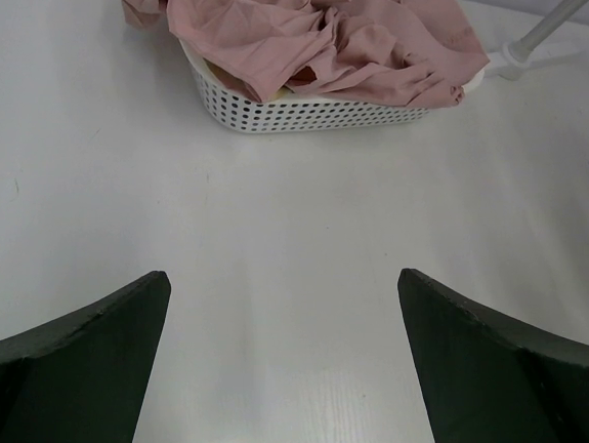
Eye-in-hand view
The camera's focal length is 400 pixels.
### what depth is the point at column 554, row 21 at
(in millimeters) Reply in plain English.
The range from the camera to the point at column 554, row 21 is 564 millimeters.

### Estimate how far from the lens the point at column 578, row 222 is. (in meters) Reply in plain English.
From the lens, the point at column 578, row 222 is about 0.53 meters away.

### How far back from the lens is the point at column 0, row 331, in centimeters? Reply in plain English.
The estimated depth of the point at column 0, row 331 from the camera is 29 centimeters.

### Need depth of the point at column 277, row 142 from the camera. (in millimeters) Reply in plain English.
From the lens, the point at column 277, row 142 is about 437 millimeters away.

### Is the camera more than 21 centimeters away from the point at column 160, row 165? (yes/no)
yes

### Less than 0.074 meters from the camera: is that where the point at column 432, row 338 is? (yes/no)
no

